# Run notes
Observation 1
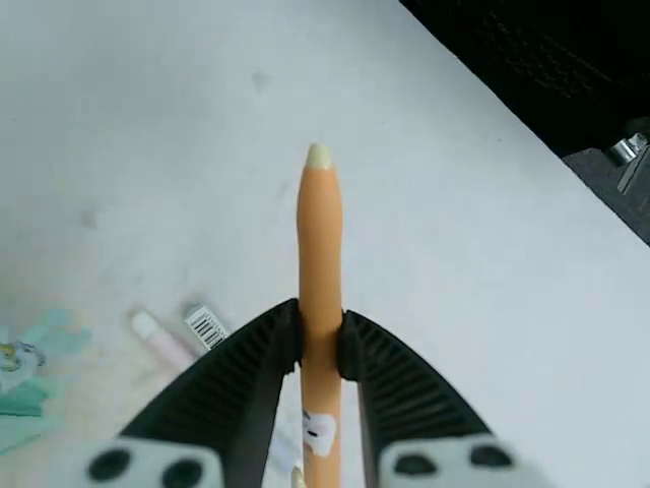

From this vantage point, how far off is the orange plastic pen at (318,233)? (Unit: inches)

About 4.8 inches

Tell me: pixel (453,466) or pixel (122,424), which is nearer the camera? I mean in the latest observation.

Pixel (453,466)

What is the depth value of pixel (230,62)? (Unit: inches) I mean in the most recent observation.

About 11.7 inches

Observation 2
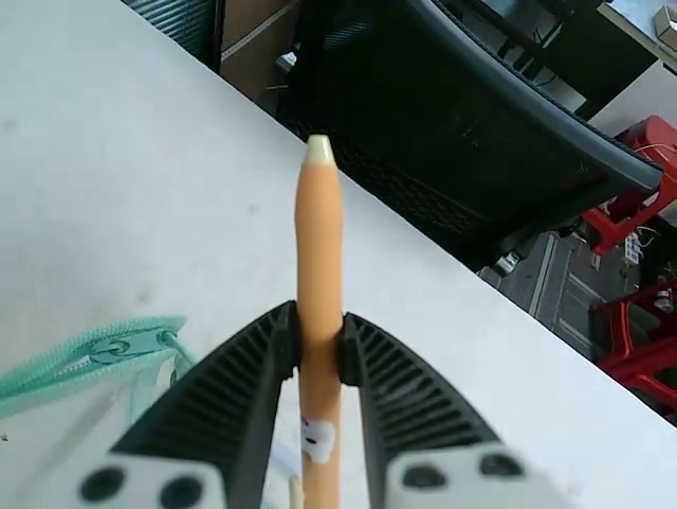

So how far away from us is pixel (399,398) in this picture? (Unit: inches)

About 4.0 inches

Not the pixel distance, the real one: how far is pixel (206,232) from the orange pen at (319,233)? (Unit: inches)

About 13.3 inches

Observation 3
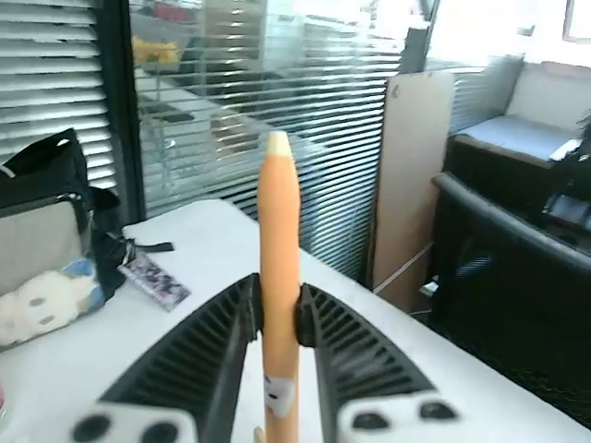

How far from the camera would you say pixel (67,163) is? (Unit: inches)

About 20.1 inches

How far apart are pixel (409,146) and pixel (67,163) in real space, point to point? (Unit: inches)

About 39.3 inches

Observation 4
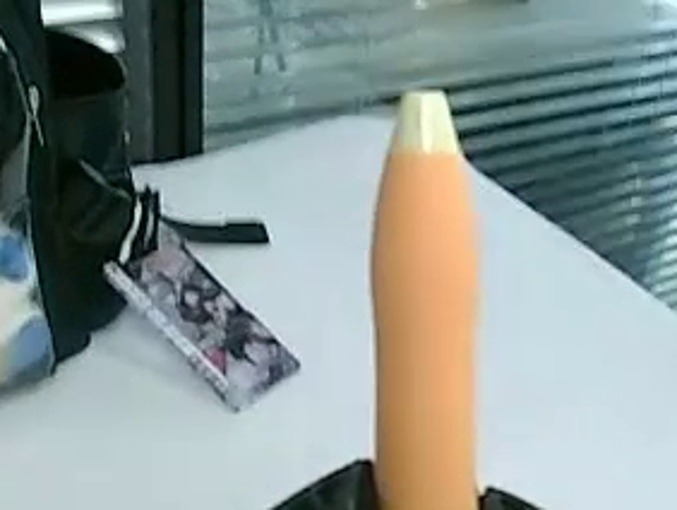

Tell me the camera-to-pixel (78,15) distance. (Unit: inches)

About 27.8 inches

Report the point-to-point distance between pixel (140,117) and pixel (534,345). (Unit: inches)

About 12.4 inches

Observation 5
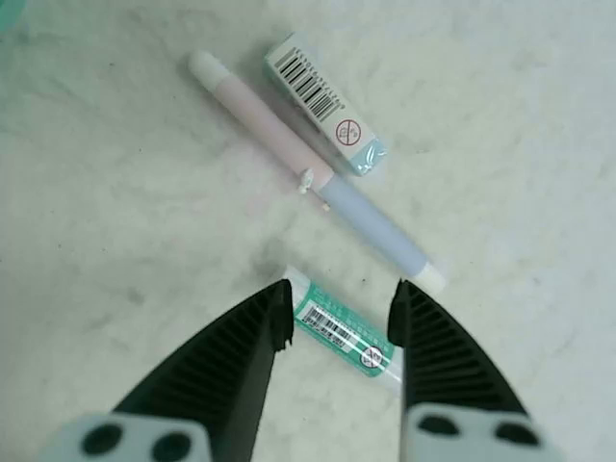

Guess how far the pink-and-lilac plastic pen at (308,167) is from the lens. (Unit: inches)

About 7.1 inches

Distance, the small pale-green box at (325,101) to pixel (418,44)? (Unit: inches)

About 2.0 inches

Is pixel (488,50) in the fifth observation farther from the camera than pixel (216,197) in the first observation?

No

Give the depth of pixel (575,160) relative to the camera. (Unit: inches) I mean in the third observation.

About 42.9 inches

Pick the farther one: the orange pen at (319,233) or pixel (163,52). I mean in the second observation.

Pixel (163,52)

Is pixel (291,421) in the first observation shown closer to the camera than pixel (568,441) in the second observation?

Yes

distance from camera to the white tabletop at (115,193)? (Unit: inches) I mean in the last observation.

About 6.9 inches

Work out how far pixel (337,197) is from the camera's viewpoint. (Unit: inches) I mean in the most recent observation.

About 7.3 inches

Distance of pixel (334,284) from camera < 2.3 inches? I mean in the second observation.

No

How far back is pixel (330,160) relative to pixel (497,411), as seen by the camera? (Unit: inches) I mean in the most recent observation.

About 4.2 inches

